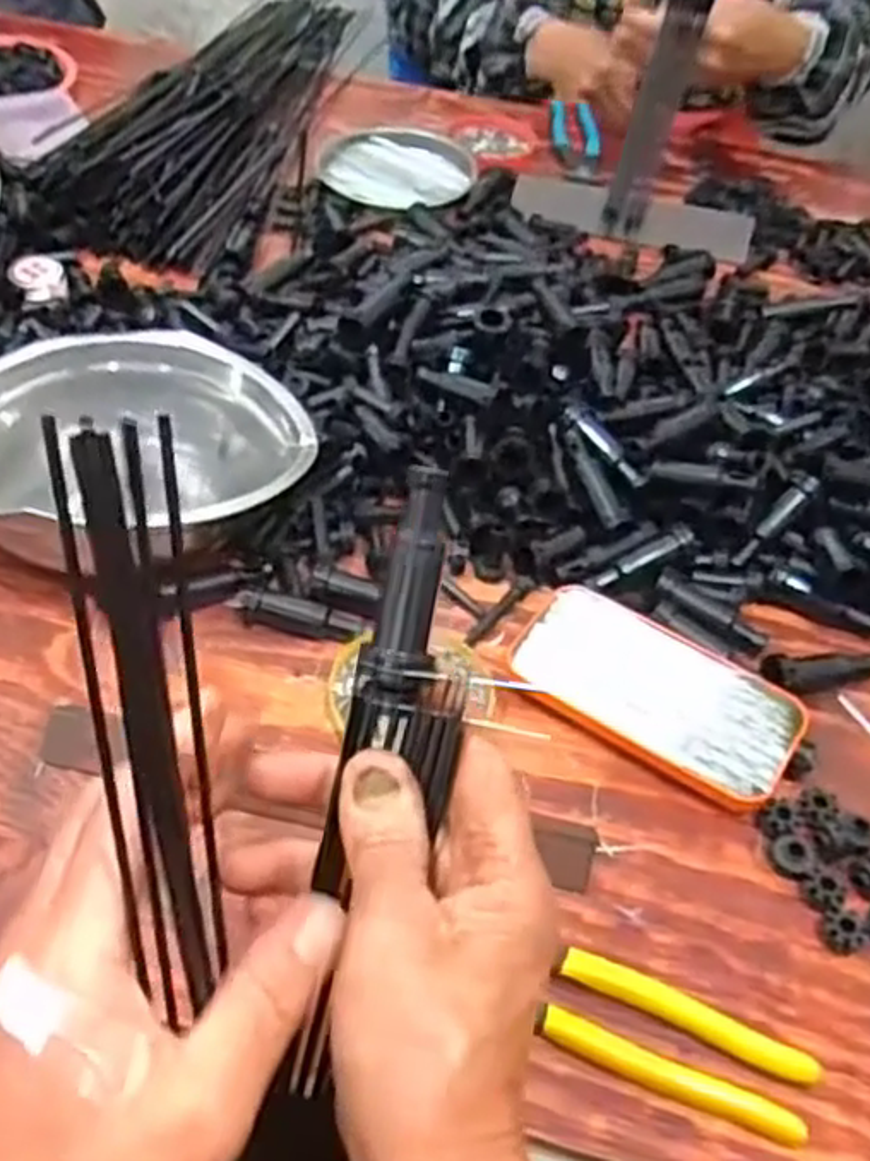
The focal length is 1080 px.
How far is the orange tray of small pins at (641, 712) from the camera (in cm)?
56.5
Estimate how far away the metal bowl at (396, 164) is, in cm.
93.7
